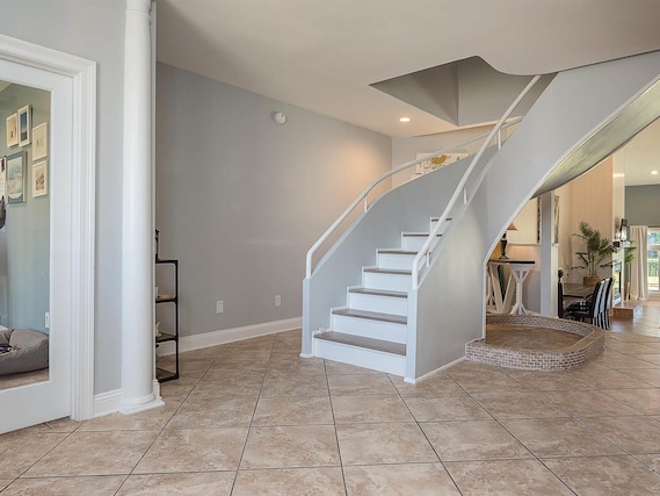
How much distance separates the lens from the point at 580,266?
916 cm

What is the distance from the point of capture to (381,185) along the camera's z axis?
657cm

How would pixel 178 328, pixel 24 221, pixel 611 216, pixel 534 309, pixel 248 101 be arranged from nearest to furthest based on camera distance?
pixel 24 221 → pixel 178 328 → pixel 248 101 → pixel 534 309 → pixel 611 216

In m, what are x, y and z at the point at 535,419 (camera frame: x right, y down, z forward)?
(1.19, 0.99, 2.61)

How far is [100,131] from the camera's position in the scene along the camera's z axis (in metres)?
2.71

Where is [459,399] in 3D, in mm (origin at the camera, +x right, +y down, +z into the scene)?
(853, 989, 2966)

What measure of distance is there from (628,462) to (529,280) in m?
5.70

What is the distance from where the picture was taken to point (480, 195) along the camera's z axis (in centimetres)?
413

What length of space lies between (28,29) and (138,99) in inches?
23.8

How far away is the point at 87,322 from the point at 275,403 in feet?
3.96

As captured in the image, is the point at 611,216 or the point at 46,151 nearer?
the point at 46,151

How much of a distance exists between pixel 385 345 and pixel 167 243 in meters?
2.10

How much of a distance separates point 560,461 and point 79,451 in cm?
230

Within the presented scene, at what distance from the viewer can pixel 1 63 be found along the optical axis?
241 cm

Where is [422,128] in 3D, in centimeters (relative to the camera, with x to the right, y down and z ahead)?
(127, -163, 620)

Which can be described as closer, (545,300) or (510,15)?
(510,15)

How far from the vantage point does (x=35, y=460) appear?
215cm

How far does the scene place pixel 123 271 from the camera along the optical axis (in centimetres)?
280

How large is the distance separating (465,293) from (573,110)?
6.06 feet

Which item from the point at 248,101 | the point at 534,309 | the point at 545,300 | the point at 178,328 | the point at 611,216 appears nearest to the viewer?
the point at 178,328

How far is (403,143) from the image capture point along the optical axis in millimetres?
6810

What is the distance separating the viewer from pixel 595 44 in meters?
3.45

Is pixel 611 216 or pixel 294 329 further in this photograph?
pixel 611 216
